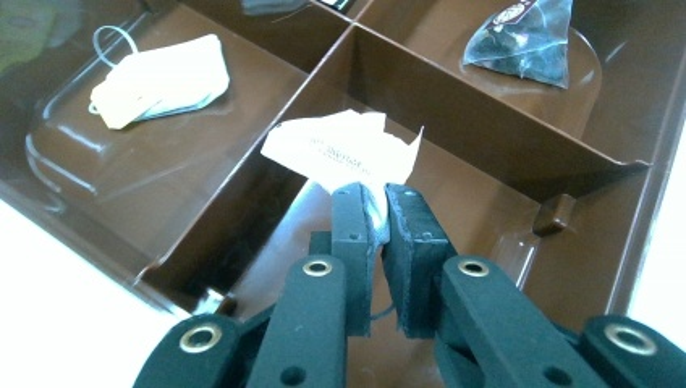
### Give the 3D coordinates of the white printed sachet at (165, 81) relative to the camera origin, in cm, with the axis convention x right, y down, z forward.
-8.7, -5.6, 17.3

